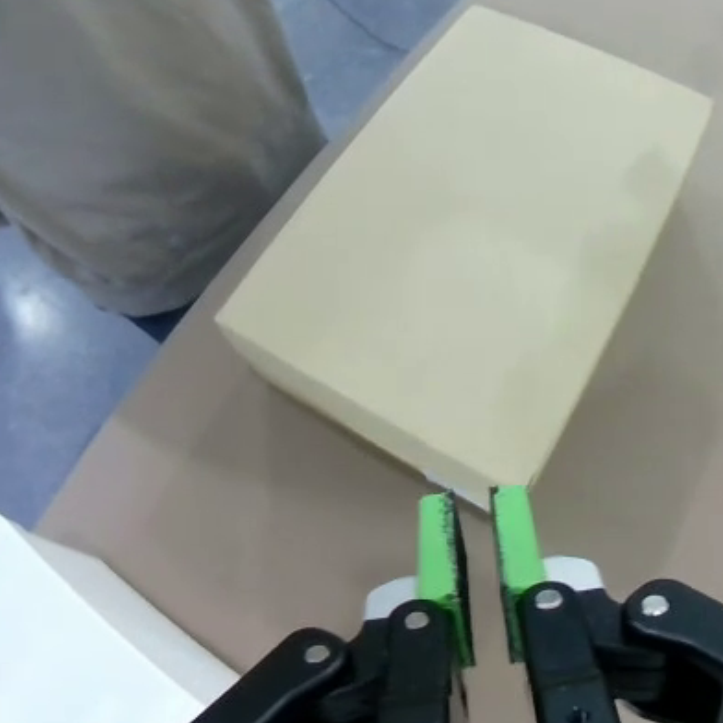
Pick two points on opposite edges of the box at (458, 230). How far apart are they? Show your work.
Actual span ~ 21.4 cm
Opposite edges: (332, 164), (620, 315)
Apparent span = sqrt((620 - 332)**2 + (315 - 164)**2) = 325 px
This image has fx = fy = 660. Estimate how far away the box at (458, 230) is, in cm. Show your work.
Distance from the camera = focal length * actual span / apparent span = 660 * 21.4 / 325 = 43.5 cm
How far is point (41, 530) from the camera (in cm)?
45.2
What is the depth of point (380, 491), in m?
0.47
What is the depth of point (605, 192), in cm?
43.0
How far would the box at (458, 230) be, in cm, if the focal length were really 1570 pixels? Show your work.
Distance from the camera = focal length * actual span / apparent span = 1570 * 21.4 / 325 = 103.4 cm
